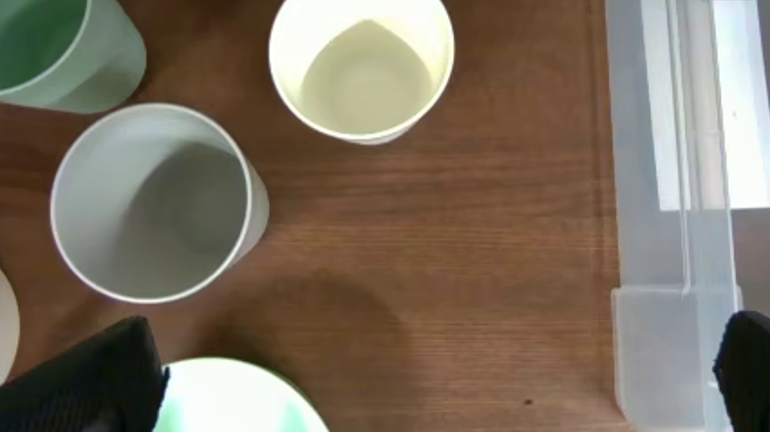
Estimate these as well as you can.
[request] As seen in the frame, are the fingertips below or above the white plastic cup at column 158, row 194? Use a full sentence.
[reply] In the frame, the fingertips are below the white plastic cup at column 158, row 194.
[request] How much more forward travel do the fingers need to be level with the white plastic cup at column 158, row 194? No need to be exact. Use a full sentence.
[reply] The gripper's remaining advance to be level with the white plastic cup at column 158, row 194 is 18 cm.
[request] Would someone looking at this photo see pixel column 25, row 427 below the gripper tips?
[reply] Yes.
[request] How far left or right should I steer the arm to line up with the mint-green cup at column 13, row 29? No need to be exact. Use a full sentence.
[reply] The side-to-side move that centers the gripper on the mint-green cup at column 13, row 29 is 22 cm to the left.
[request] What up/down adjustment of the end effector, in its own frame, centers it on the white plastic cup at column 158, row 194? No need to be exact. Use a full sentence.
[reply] The up/down move of the end effector in its own frame that lines it up with the white plastic cup at column 158, row 194 is 8 cm down.
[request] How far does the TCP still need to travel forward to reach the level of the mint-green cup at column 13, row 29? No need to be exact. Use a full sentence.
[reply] In the gripper's forward direction, the gap from the tips to the mint-green cup at column 13, row 29 measures 21 cm.
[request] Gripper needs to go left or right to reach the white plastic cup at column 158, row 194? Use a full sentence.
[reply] In the photo, the white plastic cup at column 158, row 194 is found to the left of the gripper.
